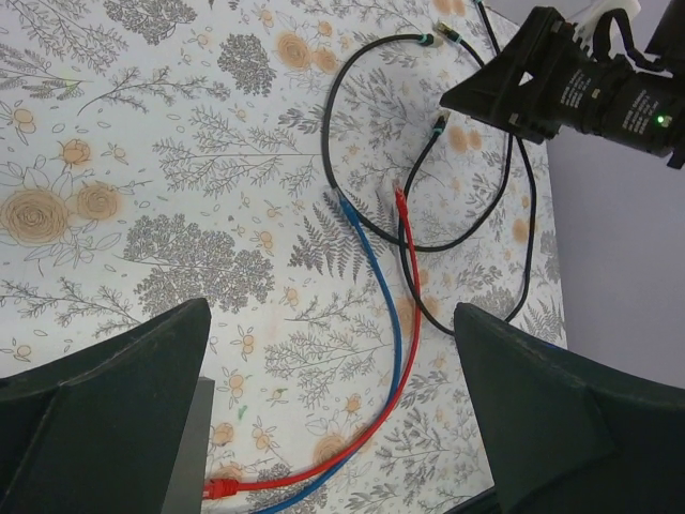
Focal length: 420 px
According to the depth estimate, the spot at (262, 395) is 37.7 cm from the camera.
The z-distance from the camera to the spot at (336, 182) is 44.2 cm.
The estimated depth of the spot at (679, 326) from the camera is 61.1 cm.
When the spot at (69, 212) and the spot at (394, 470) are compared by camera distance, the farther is the spot at (394, 470).
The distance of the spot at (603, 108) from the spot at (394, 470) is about 40.4 cm.
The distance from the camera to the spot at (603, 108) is 34.4 cm.
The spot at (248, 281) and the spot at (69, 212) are 14.9 cm apart.
